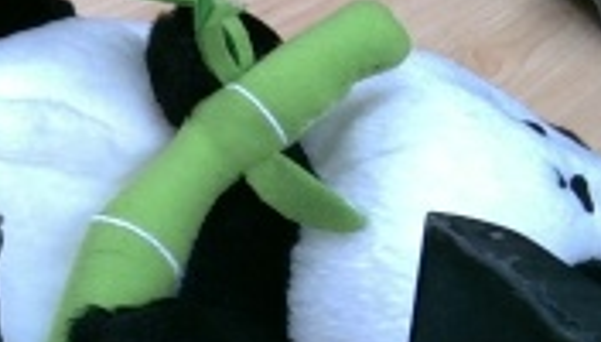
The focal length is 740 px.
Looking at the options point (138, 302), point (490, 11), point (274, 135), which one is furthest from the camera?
point (490, 11)

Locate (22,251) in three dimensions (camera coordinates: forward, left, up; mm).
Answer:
(148, 58, -16)

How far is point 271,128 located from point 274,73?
1.3 centimetres

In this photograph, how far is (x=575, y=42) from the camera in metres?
0.371

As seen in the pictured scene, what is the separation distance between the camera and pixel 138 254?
0.145m

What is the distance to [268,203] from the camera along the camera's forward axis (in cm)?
17.0

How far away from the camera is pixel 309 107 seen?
0.579 feet

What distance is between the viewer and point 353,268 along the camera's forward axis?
17.0 cm

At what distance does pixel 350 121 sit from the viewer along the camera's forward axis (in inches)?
7.61

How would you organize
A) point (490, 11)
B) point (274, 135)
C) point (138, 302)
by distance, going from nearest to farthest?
1. point (138, 302)
2. point (274, 135)
3. point (490, 11)

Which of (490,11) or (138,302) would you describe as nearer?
(138,302)

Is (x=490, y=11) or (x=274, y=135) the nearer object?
(x=274, y=135)

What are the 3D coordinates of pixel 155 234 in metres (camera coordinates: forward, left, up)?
(0.149, 0.030, -0.013)

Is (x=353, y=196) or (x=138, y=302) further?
(x=353, y=196)

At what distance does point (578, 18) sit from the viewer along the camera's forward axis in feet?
1.252

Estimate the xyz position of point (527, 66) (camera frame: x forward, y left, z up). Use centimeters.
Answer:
(35.5, -9.4, 4.3)

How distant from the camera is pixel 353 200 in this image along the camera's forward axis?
178mm

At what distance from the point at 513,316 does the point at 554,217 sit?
0.341ft

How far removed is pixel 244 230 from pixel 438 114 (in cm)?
5.5

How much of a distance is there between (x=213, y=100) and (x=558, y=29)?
24.5 cm

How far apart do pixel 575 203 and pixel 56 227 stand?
0.390 feet

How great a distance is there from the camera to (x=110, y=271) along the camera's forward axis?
14.2 centimetres

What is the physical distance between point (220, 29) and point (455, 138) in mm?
61
